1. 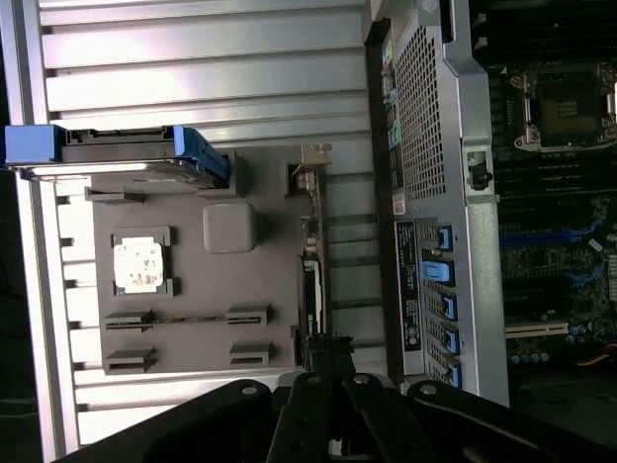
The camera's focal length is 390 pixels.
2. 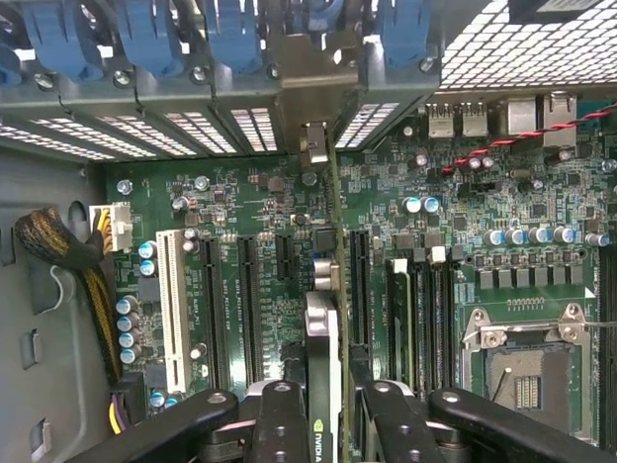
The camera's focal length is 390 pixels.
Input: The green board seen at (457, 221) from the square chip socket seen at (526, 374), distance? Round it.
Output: 10 cm
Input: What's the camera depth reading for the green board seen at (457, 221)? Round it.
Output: 22 cm
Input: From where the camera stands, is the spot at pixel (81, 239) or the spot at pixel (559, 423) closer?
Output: The spot at pixel (81, 239)
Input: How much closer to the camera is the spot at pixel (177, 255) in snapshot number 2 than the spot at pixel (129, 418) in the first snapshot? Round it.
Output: 17 cm
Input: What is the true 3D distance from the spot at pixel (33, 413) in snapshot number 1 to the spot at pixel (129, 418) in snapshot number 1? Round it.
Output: 117 cm
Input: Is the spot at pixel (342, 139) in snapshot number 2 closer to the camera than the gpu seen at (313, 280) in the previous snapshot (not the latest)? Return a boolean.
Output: True
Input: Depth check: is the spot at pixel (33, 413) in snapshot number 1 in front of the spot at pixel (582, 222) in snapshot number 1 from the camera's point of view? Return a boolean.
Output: False
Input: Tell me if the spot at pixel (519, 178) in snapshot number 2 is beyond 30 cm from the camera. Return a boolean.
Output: False
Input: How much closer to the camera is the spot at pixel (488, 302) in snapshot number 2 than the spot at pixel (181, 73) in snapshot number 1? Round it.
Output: 15 cm
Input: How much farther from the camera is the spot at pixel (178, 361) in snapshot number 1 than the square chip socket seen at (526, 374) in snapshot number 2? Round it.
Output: 14 cm
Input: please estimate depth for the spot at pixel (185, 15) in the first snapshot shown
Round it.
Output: 36 cm
